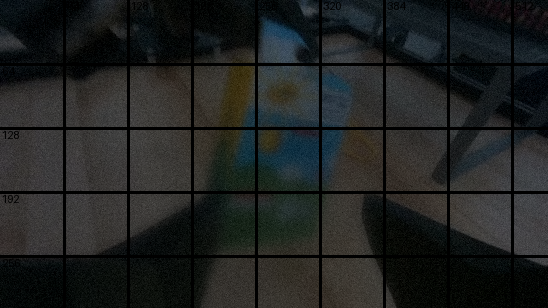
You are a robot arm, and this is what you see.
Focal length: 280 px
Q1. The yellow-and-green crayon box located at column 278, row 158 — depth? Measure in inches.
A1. 5.7 inches

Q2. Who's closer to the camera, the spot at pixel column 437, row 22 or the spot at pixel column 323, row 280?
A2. the spot at pixel column 323, row 280

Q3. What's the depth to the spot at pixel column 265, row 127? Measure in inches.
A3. 5.3 inches

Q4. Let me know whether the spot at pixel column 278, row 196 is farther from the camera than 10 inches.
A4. no

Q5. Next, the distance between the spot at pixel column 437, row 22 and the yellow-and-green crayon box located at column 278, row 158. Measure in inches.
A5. 8.8 inches

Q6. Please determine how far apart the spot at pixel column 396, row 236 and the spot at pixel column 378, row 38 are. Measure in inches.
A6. 22.3 inches

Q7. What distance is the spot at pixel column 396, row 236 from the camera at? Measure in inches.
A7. 3.2 inches

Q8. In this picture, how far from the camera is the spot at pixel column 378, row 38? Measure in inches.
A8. 21.8 inches

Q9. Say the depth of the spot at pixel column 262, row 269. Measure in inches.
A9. 8.3 inches

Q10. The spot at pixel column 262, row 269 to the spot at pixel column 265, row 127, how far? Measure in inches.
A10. 5.0 inches

